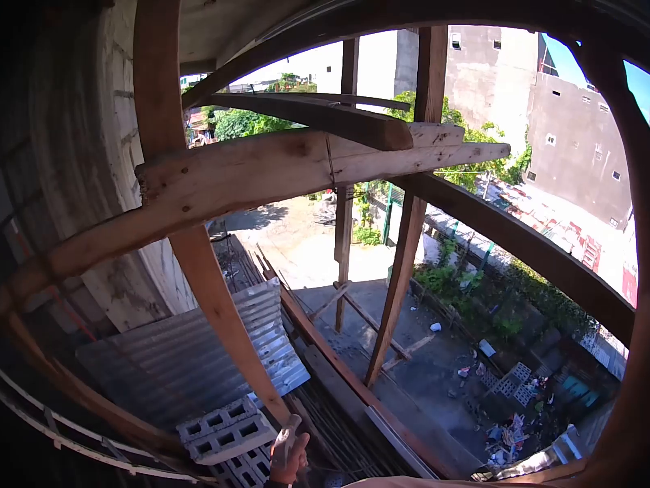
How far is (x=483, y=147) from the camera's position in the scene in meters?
0.670

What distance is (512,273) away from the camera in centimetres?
404.0

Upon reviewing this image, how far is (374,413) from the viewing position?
1138 millimetres

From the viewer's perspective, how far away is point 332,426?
1.152 meters

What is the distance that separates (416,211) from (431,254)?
6.206m

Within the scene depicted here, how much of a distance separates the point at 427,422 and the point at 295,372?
0.921 m

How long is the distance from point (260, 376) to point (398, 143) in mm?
757

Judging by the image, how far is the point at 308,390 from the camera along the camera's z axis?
1.352 m

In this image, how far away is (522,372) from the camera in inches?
111.80

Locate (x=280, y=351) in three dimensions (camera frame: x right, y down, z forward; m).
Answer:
(-0.277, 0.653, 1.408)

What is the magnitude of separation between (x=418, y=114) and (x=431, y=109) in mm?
41

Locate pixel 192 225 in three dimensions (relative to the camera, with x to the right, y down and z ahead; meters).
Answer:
(-0.206, -0.028, 0.350)

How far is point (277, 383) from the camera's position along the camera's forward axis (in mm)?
1331

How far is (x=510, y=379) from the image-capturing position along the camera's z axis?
9.861 ft

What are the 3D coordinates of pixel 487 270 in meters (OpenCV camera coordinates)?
(3.581, 0.583, 4.653)

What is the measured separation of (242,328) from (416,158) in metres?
0.578

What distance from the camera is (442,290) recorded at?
5451 millimetres

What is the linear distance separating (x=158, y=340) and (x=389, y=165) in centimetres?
114.7
